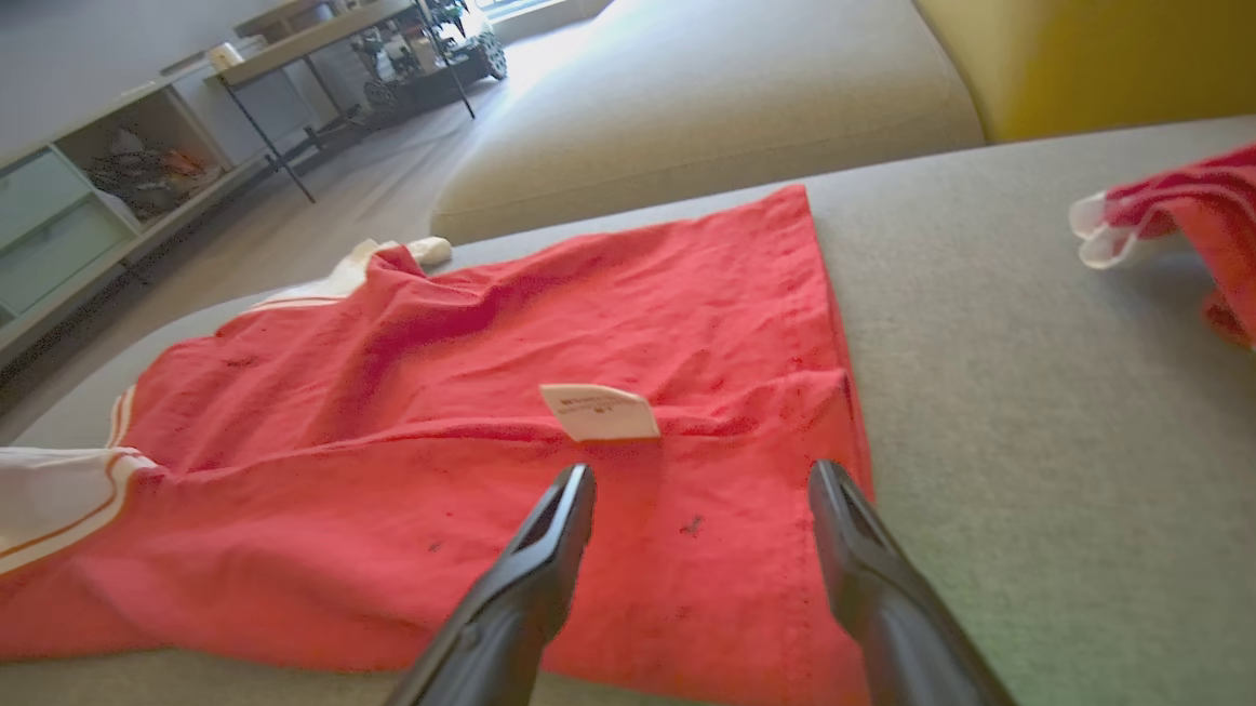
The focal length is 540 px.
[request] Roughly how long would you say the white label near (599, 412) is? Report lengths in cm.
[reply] 3.1 cm
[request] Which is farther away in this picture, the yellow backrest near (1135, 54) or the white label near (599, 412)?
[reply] the yellow backrest
